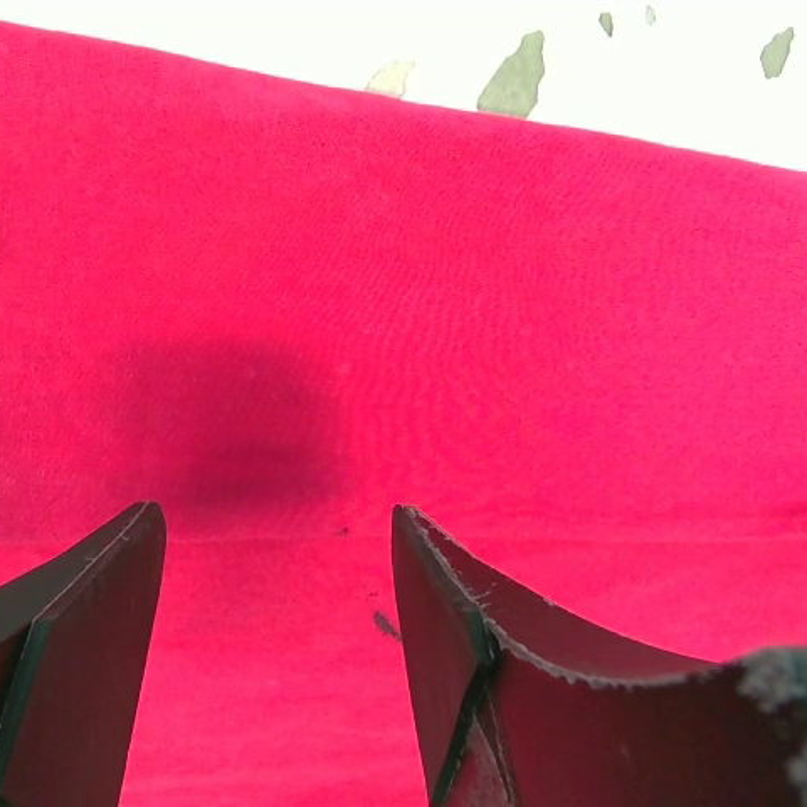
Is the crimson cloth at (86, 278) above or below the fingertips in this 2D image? above
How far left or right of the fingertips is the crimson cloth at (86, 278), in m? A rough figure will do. 0.04m left
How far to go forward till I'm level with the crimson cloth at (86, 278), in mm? 45mm
